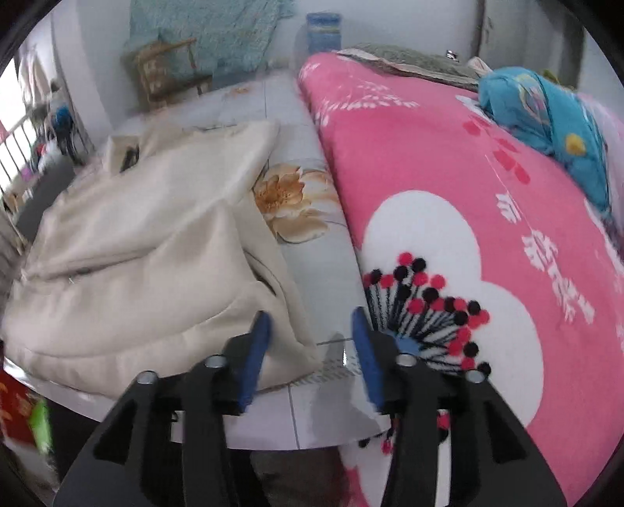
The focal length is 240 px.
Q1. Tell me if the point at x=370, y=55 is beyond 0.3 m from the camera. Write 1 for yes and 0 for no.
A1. 1

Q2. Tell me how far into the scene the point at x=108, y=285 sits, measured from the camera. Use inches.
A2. It's roughly 6.6 in from the lens.

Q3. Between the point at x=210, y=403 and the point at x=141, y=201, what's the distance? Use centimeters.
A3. Roughly 24.6 cm.

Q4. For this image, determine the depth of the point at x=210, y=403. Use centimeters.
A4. The camera is 5.5 cm from the point at x=210, y=403.

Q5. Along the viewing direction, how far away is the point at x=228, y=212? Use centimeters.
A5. 17.5 cm, roughly.

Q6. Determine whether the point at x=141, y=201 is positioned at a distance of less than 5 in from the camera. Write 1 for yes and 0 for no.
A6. 0

